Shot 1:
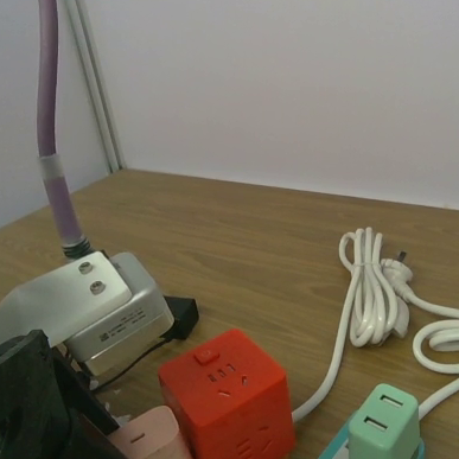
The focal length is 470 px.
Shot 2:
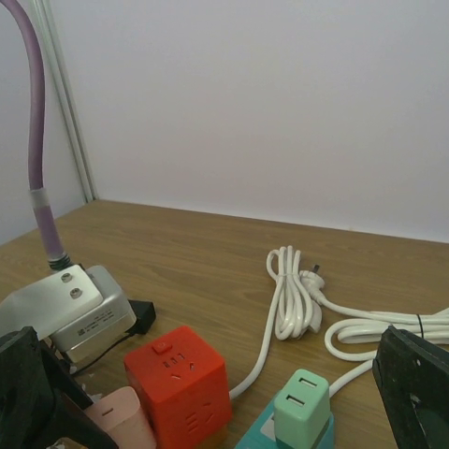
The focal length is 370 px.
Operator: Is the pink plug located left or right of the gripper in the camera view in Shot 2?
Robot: Left.
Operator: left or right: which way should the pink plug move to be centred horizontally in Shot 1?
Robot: Right.
